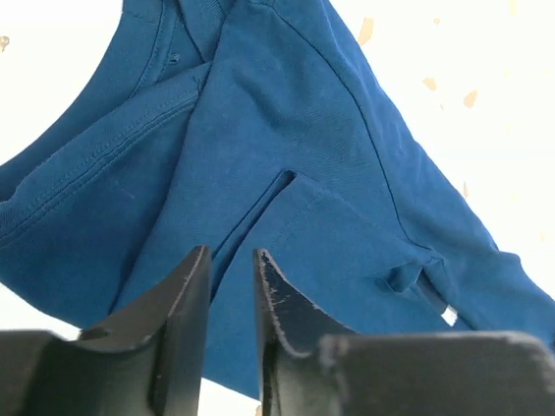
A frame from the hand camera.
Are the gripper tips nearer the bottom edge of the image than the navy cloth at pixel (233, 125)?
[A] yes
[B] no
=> A
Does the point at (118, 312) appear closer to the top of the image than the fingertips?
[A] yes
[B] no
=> B
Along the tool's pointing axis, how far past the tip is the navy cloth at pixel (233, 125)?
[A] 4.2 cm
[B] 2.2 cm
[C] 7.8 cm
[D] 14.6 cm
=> C
